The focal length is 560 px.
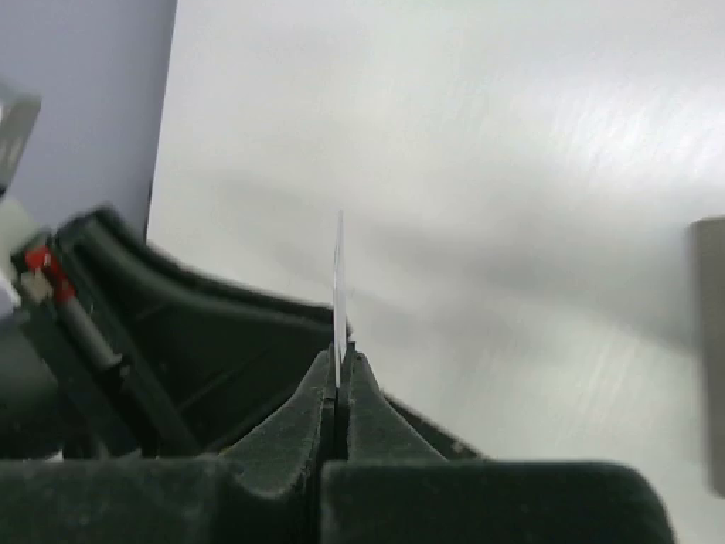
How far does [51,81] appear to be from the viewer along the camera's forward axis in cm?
56.6

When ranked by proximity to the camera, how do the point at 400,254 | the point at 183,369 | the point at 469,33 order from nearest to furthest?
the point at 183,369 < the point at 469,33 < the point at 400,254

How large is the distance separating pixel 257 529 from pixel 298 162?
1.307 ft

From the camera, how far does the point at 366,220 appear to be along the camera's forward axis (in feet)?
1.237

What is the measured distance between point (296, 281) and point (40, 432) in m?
0.240

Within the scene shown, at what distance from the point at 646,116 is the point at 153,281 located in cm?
22.6

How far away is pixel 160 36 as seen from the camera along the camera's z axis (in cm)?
62.2

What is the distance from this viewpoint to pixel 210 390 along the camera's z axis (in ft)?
0.735

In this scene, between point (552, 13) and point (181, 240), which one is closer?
point (552, 13)

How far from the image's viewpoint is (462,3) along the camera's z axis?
0.323m

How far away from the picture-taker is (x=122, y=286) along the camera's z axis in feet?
0.667

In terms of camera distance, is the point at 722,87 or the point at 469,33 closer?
the point at 722,87

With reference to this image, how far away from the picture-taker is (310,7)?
0.414 meters

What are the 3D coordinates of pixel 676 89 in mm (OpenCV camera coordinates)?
(139, -80, 246)

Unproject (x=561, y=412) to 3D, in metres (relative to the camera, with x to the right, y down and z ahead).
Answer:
(0.102, 0.073, 0.282)

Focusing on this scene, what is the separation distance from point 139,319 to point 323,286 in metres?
0.205

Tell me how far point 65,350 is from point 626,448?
0.805 ft

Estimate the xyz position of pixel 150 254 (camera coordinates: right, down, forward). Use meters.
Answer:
(-0.089, -0.007, 0.234)

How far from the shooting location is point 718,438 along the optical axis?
0.200 meters

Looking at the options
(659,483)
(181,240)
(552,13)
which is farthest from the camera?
(181,240)

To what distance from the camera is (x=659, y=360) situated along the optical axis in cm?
25.0

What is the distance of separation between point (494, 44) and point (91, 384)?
262 mm

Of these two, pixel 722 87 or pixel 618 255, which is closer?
pixel 722 87
